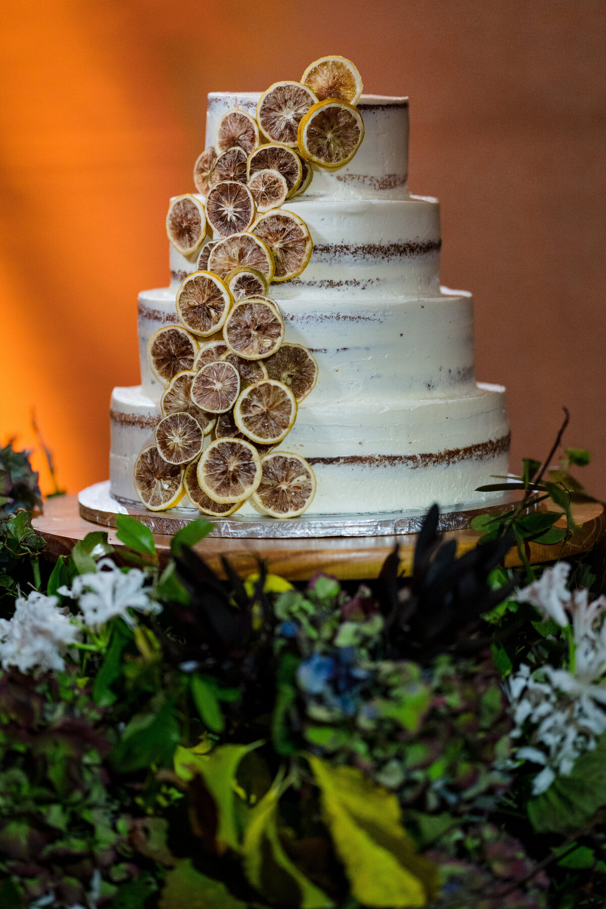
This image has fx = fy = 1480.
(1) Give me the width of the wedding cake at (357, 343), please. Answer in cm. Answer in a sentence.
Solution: The real width of the wedding cake at (357, 343) is roughly 27.9 cm.
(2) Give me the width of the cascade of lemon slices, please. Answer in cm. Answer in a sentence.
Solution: The real width of the cascade of lemon slices is roughly 11.0 cm.
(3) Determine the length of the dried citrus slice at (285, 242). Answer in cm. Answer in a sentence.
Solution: The estimated length of the dried citrus slice at (285, 242) is 5.2 cm.
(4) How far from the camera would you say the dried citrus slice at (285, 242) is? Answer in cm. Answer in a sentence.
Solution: The distance from the camera to the dried citrus slice at (285, 242) is 112.0 cm.
